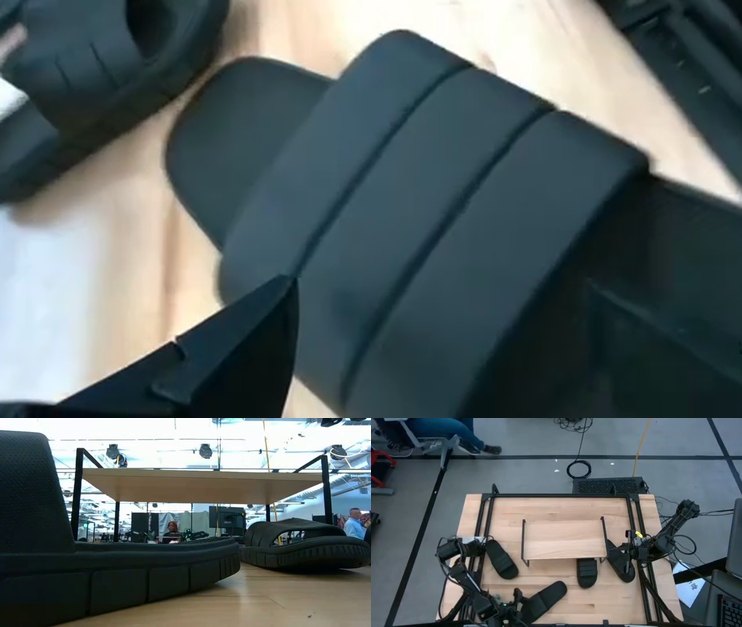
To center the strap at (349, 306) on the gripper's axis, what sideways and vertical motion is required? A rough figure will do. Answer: 2 cm left and 2 cm down should do it.
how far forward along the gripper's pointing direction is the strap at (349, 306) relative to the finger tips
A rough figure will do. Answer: 2 cm ahead.
